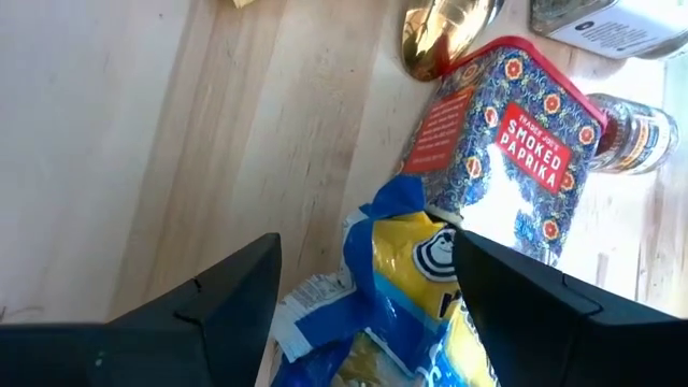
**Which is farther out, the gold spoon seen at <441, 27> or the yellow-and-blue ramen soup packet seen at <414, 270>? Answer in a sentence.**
Of the gold spoon seen at <441, 27> and the yellow-and-blue ramen soup packet seen at <414, 270>, the one sitting further away is the gold spoon.

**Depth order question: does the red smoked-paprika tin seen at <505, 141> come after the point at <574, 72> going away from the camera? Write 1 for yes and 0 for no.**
0

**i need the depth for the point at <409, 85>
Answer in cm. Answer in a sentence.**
The range from the camera to the point at <409, 85> is 16.5 centimeters.

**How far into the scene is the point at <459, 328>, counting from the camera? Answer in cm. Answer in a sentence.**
The camera is separated from the point at <459, 328> by 10.5 centimeters.

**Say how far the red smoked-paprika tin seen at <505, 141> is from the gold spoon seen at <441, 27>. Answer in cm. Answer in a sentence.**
The segment joining the red smoked-paprika tin seen at <505, 141> and the gold spoon seen at <441, 27> has a length of 6.7 centimeters.

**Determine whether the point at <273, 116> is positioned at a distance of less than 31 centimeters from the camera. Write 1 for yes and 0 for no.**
1

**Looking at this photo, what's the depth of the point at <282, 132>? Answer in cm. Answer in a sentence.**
The range from the camera to the point at <282, 132> is 13.9 centimeters.

